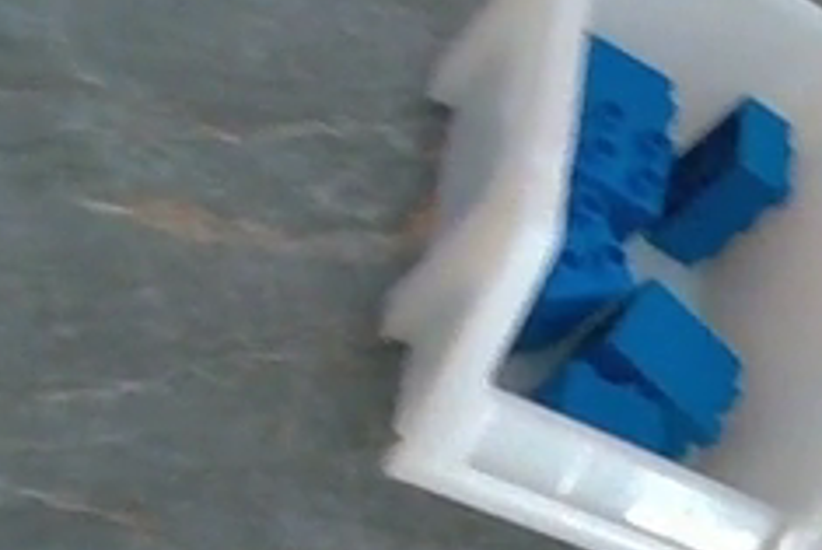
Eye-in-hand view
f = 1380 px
After rotating the frame by 180°, which direction from the blue blocky plastic brick seen at x=736, y=176, left or right, would you look to find the blue lego seen at x=582, y=390? Format: JSON Answer: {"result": "right"}
With a gradient filter shading the upper part of the frame, which of the blue lego seen at x=582, y=390 or the blue blocky plastic brick seen at x=736, y=176 receives heavier shading? Format: JSON Answer: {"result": "the blue blocky plastic brick"}
If a cloth is pulled across the picture starting from the right edge, which gets covered first: the blue blocky plastic brick seen at x=736, y=176 or the blue lego seen at x=582, y=390? Format: JSON Answer: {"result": "the blue blocky plastic brick"}
